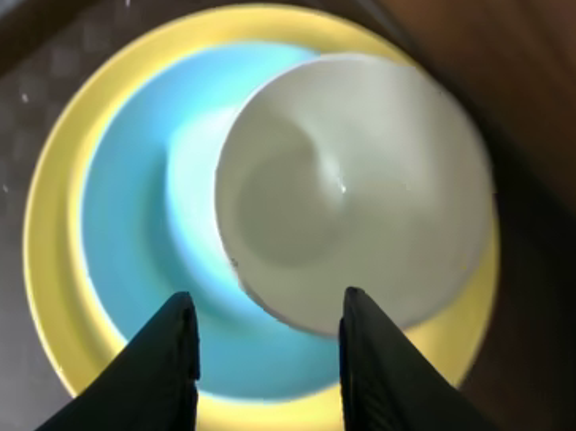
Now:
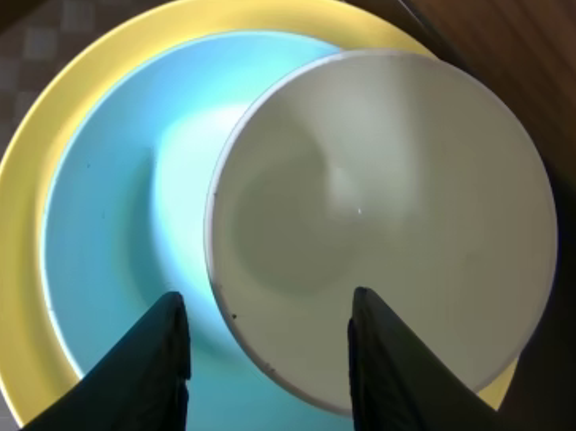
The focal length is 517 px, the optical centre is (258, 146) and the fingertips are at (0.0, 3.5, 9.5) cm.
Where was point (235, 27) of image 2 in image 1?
[232, 39]
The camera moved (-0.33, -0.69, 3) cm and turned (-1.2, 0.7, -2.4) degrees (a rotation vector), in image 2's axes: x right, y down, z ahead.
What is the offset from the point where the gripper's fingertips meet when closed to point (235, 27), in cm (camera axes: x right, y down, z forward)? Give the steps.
Match in image 1: (232, 39)
Lens distortion: small
Without the rotation = (232, 39) rotated by (1.2, -0.7, 2.4) degrees = (230, 26)
Disparity in x = 230 - 235 = -5 px, too small to triangulate
Estimated depth ≈ 19.0 cm
Right of the camera = (x - centre x) × depth / focal length = (235 - 258) × 19.0 / 517 = -0.8 cm
Down from the camera = (y - centre y) × depth / focal length = (27 - 146) × 19.0 / 517 = -4.4 cm
From the fingertips = (right, down, depth) - fingertips = (-0.8, -4.4, 19.0) - (0.0, 3.5, 9.5) = (-0.8, -7.9, 9.5) cm
Is that point where the fingertips would close? no
